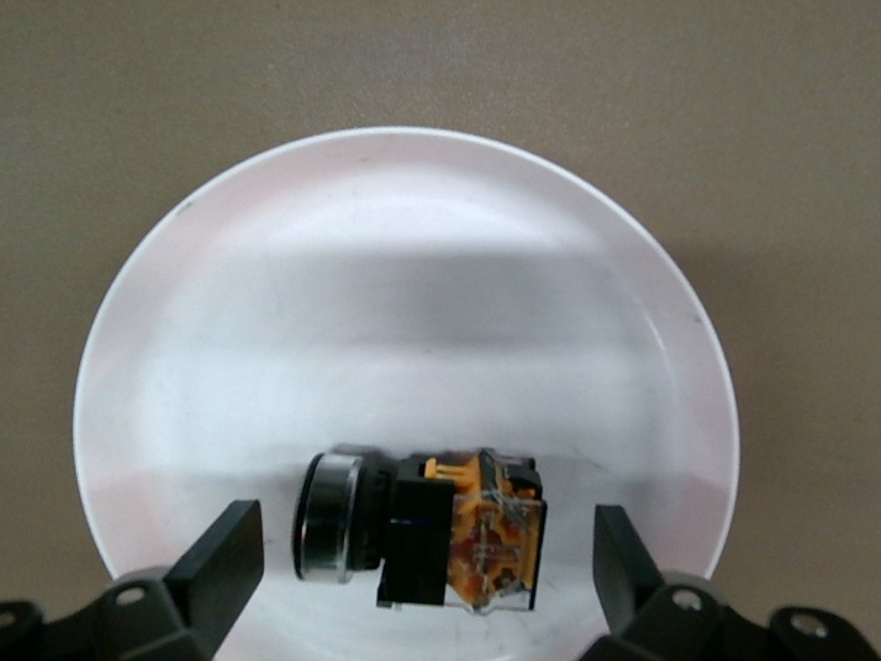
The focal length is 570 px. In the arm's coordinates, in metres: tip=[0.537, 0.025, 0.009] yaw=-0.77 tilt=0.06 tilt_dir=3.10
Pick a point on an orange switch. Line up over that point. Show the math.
Orange switch: at (423, 531)
Going straight down, the gripper lands at: (433, 518)
Gap right in the image ≈ -0.001 m
Gap up in the image ≈ 0.005 m, after correcting for the viewing angle (in raw pixels, the point is below the landing spot)
Image right, in the arm's axes = (cos(yaw), sin(yaw)) = (cos(-0.77), sin(-0.77)) = (0.718, -0.696)
Image up, in the arm's axes = (-sin(yaw), cos(yaw)) = (0.696, 0.718)
Move = gap right × image right + gap up × image up = -0.001 × (0.718, -0.696) + 0.005 × (0.696, 0.718) = (0.003, 0.004) m
Target = tip + move = (0.537, 0.025) + (0.003, 0.004) = (0.540, 0.029) m
Length of the move = √(0.003² + 0.004²) = 0.005 m
Lined up before moving (within 0.02 m)? 0.005 < 0.02, so yes
